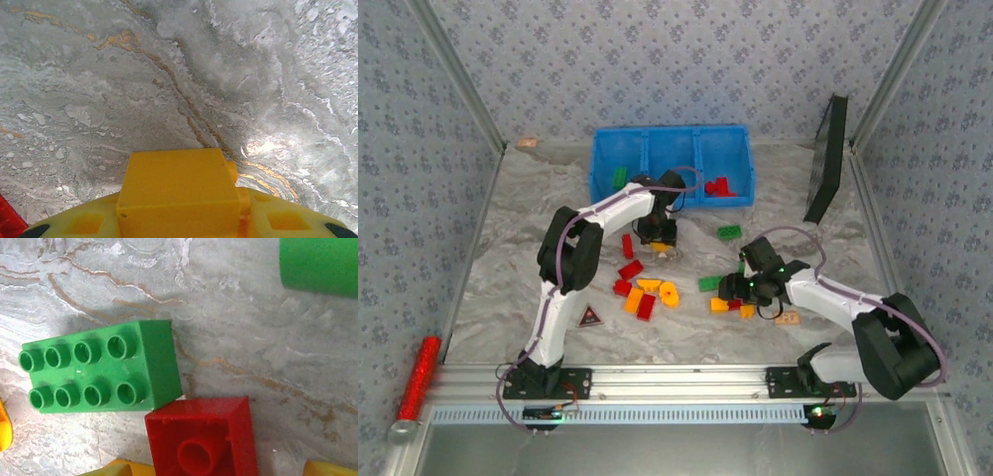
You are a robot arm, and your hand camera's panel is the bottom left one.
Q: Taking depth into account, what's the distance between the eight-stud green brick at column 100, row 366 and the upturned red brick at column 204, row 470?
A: 53 mm
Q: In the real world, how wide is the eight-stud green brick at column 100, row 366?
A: 30 mm
